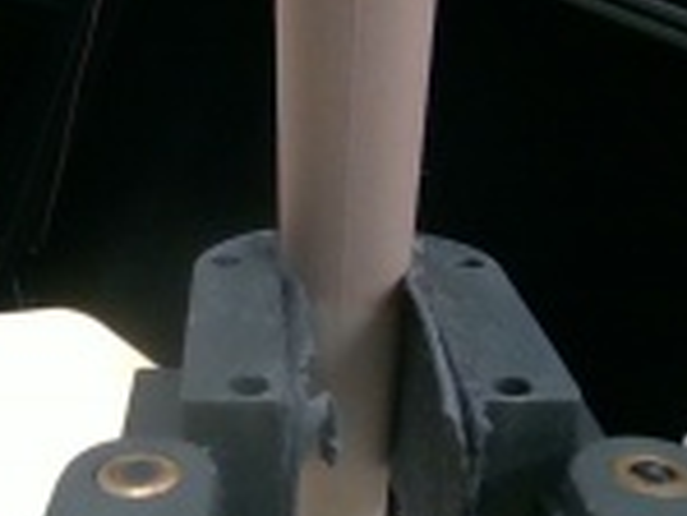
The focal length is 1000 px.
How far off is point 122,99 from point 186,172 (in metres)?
0.17

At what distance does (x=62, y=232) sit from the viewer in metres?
1.56

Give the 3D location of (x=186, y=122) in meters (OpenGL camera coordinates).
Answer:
(-0.231, 0.198, -1.434)

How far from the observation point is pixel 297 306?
3.78 inches

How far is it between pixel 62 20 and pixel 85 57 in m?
0.06

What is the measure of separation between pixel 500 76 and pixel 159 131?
52.1cm

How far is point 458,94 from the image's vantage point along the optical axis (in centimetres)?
123.6

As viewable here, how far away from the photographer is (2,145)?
1.41m

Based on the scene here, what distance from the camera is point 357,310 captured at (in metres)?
0.10

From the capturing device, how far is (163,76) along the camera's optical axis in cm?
145.3

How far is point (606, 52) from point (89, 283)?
0.84m

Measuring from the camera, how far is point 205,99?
1.42m

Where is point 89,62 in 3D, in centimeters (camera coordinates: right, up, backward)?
(-36.0, 27.7, -137.8)

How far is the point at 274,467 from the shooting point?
0.08 m

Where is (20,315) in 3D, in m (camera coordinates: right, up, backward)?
(-0.216, -0.038, -0.647)

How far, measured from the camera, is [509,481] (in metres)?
0.08
